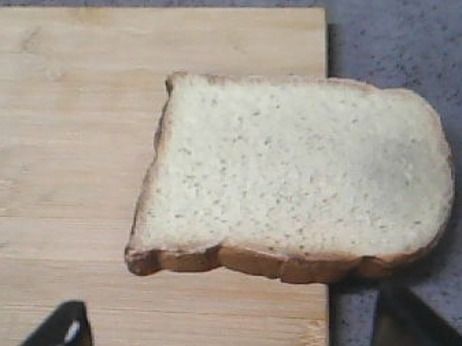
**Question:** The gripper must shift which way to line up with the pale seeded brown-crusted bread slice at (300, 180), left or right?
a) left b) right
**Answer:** b)

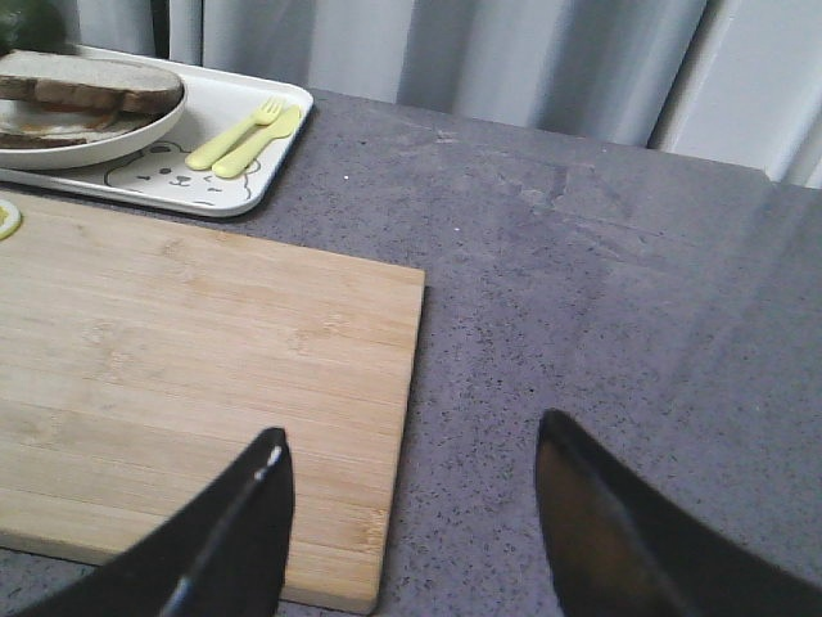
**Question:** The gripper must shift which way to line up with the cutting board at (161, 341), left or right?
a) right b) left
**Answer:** b)

